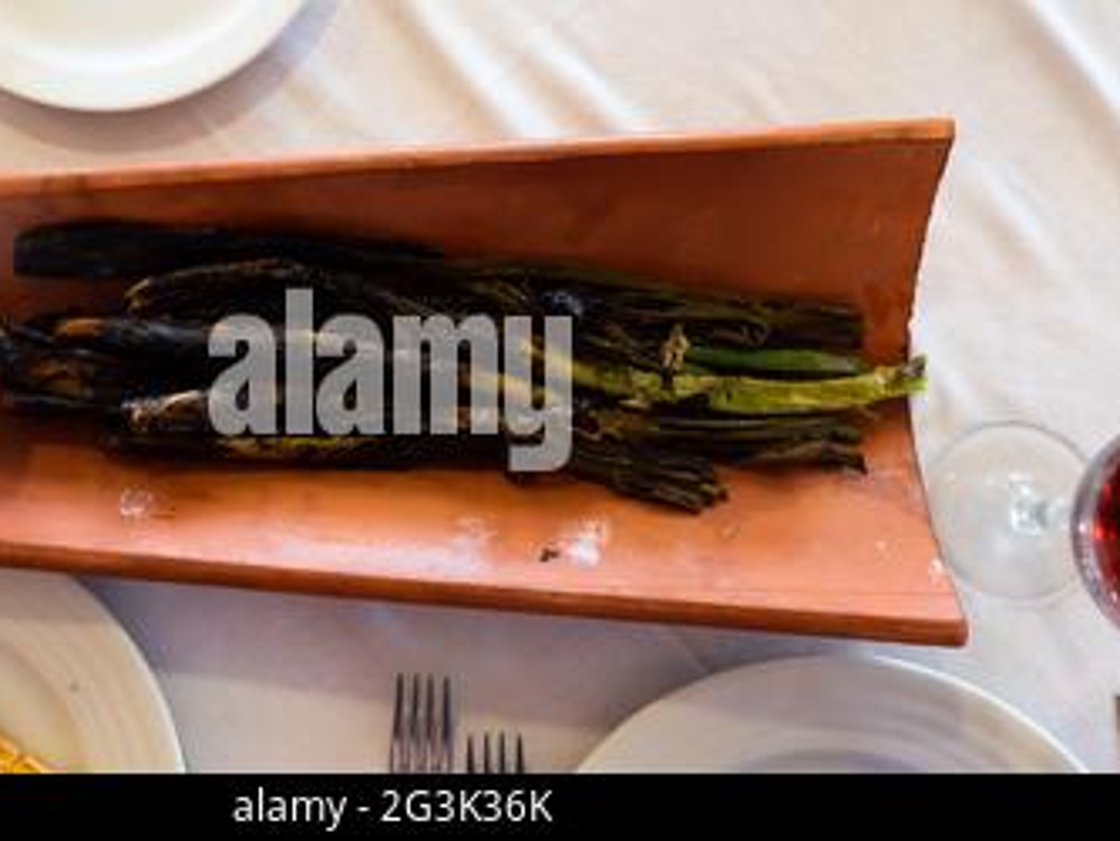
**Depth of the white plate seen at x=832, y=724 from the viewer in centimetres?**
~63.3 cm

**Depth to the metal fork seen at x=422, y=728, please. In centimetres, please.**
~65.7 cm

**Need depth of the spot at x=482, y=543 from the camera. In centimetres, please.**
~62.9 cm

**Estimate how far from the lens the spot at x=892, y=590 is. In centimetres, please.**
~60.7 cm

**How far does the spot at x=707, y=650 lie from the point of view of this shot in centimetres?**
~65.2 cm

**I need to know: is the spot at x=200, y=405 over 100 cm from the camera? True or false?**
false

